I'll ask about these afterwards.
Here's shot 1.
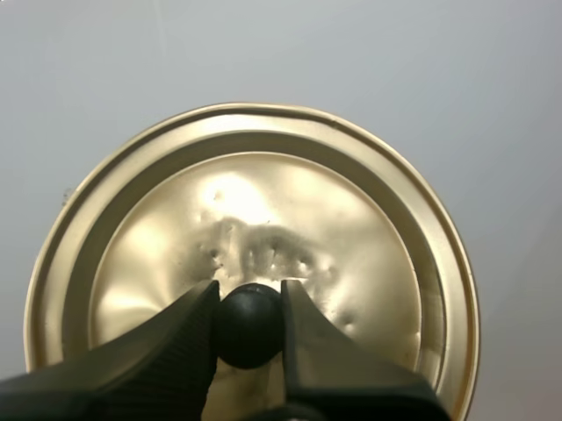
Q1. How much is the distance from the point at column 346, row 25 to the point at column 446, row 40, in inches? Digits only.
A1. 2.9

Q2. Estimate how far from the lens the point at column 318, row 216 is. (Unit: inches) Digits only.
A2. 5.7

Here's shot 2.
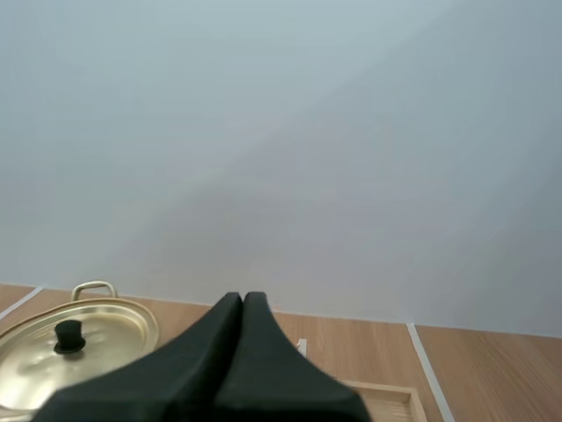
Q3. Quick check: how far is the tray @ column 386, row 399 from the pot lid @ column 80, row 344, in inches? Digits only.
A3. 12.4

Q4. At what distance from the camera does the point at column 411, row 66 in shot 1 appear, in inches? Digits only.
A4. 9.8

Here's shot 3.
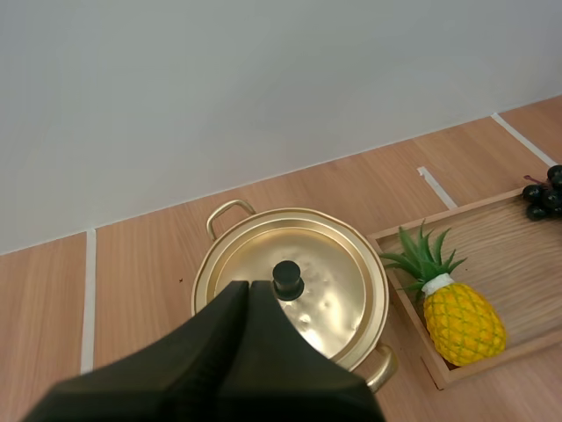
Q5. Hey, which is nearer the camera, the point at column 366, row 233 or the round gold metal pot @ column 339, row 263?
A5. round gold metal pot @ column 339, row 263

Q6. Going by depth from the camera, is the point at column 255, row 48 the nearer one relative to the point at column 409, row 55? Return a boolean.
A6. true

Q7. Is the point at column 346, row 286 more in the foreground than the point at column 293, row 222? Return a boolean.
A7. true

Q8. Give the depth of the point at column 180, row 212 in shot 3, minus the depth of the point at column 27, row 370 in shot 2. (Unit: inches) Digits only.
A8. 6.5

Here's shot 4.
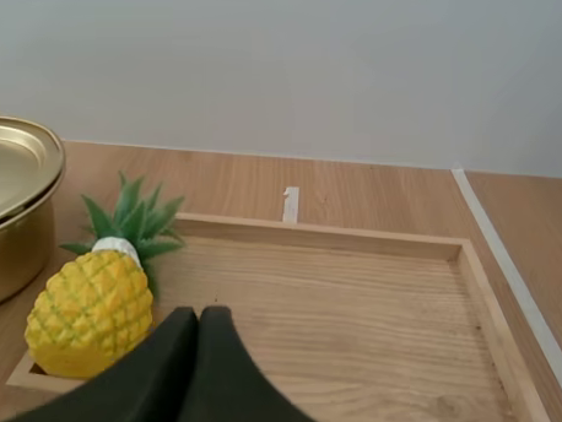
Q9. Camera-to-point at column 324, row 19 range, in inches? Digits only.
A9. 16.5

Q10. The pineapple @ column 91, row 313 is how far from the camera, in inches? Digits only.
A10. 8.6

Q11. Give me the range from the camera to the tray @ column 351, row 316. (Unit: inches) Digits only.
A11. 11.9

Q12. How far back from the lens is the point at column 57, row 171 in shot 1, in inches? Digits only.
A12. 9.2

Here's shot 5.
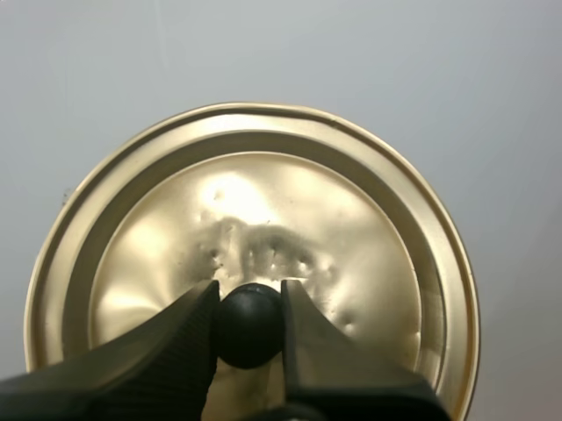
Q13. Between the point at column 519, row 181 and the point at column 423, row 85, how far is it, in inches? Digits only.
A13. 3.7

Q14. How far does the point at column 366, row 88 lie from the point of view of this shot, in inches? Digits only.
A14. 9.6

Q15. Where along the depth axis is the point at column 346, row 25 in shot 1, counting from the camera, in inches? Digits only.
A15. 10.0

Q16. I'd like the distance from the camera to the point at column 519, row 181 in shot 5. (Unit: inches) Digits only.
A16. 9.1

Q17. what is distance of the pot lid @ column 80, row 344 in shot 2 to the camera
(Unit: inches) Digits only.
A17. 12.9

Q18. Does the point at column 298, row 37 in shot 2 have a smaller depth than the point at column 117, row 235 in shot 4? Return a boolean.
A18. false

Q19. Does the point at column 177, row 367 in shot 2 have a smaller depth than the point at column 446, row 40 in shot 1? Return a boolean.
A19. true

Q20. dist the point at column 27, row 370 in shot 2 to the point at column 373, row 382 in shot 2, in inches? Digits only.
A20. 13.6

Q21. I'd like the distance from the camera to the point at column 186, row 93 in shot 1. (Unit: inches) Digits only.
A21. 9.6

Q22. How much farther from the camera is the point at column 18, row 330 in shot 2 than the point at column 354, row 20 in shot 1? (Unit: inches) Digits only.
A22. 3.8

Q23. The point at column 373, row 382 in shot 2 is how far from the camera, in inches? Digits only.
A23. 15.5

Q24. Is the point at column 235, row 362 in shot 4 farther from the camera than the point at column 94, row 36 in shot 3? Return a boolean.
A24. false

